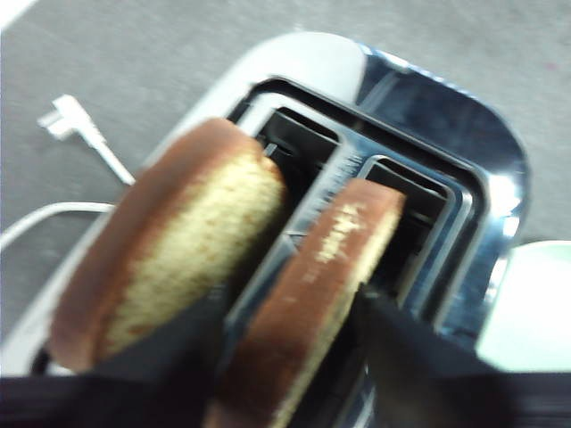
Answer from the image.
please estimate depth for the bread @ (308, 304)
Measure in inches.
Approx. 4.6 inches.

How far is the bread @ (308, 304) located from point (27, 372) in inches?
Approx. 4.8 inches.

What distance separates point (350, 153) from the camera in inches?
Approx. 7.5 inches.

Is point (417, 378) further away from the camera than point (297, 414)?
No.

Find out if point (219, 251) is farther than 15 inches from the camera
No.

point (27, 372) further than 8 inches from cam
No.

